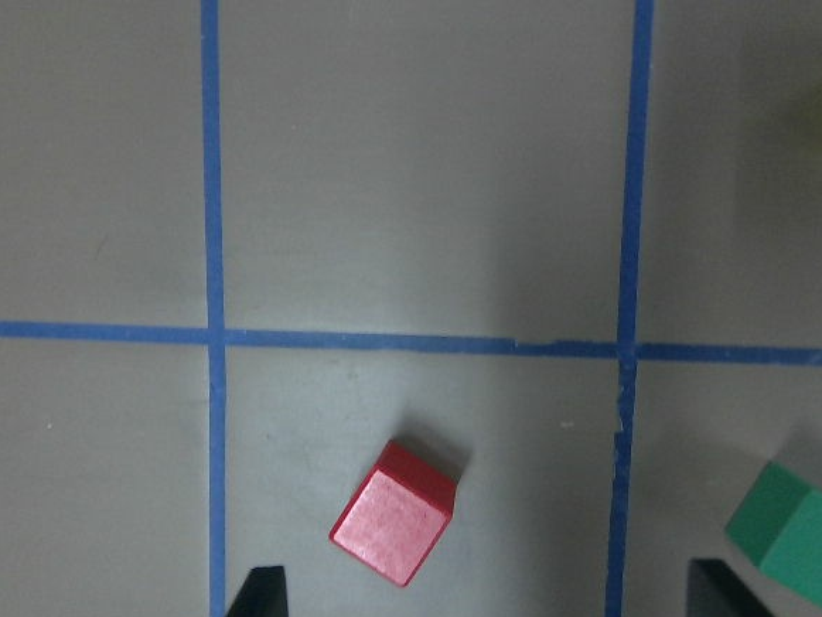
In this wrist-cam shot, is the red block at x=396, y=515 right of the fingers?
No.
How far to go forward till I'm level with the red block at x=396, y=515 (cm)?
17.3
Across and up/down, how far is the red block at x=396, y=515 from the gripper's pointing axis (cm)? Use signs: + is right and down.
[-3.1, 5.2]
